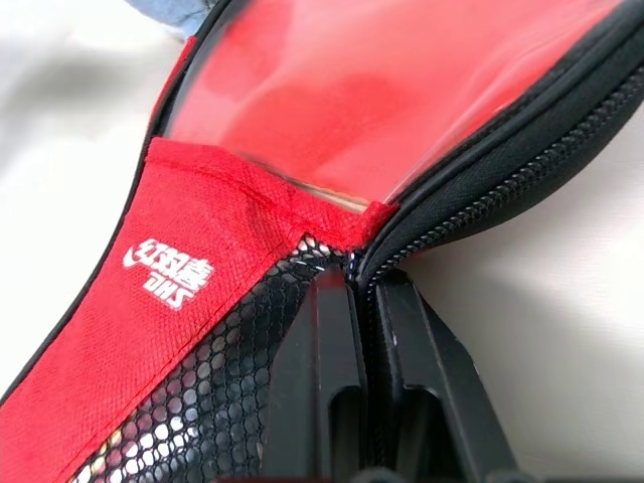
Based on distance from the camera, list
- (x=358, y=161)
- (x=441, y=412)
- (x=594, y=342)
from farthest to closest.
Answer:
(x=358, y=161), (x=594, y=342), (x=441, y=412)

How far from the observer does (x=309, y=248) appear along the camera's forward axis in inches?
3.99

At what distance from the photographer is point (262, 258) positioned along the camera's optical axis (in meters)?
0.10

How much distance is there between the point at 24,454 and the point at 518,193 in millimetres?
142

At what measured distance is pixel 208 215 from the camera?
116mm

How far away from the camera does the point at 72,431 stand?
105 mm

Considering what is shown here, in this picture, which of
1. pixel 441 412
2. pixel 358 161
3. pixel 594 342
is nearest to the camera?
pixel 441 412

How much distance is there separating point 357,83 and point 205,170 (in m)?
0.05

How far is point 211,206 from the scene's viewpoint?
117 mm

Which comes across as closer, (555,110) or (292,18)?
(555,110)

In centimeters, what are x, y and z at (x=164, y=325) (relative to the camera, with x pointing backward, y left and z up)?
(-10.9, 4.2, -2.3)

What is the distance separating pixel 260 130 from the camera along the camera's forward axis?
13.5cm

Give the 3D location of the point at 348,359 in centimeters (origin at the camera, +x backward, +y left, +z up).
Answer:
(-6.3, -0.5, -1.9)

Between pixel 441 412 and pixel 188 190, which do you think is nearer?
pixel 441 412

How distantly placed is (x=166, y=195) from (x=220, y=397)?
0.225 ft

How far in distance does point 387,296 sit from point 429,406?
21 millimetres

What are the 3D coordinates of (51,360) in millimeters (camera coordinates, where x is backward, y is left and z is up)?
(-122, 82, -37)

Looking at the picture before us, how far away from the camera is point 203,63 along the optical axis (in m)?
0.17

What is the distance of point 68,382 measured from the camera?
0.374ft

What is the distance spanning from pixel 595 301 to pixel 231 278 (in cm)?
8.6

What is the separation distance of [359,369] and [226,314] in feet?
0.16

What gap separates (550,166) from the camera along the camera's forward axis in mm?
68
